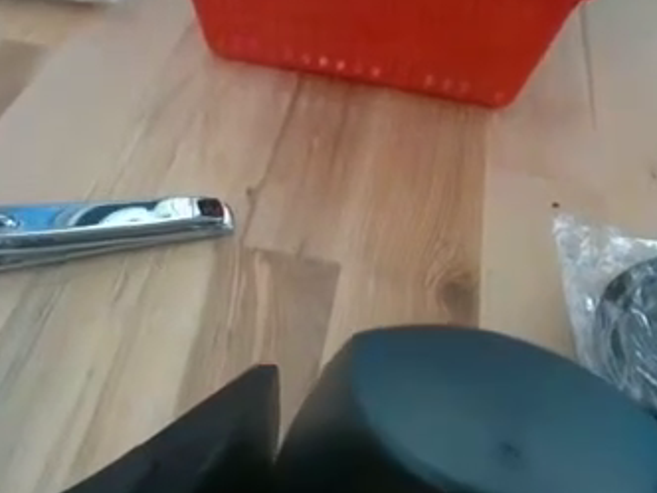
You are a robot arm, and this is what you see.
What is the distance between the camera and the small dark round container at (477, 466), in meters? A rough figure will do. As far as I can tell, the small dark round container is 0.07m from the camera.
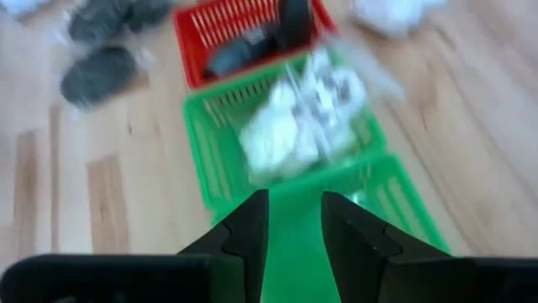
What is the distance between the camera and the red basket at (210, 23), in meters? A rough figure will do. As far as I can tell, the red basket is 0.32m from the camera.
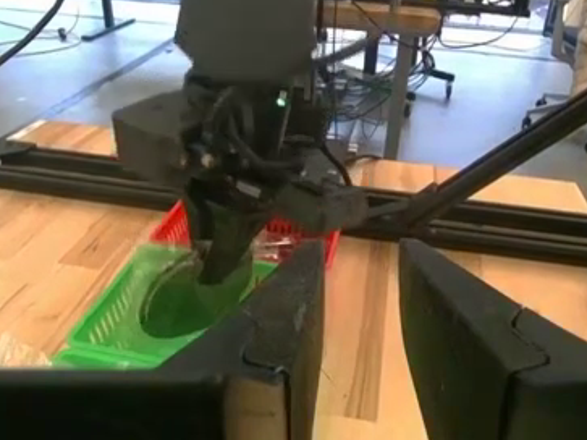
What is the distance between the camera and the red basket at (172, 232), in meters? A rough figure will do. As far as I can tell, the red basket at (172, 232) is 0.46m from the camera.
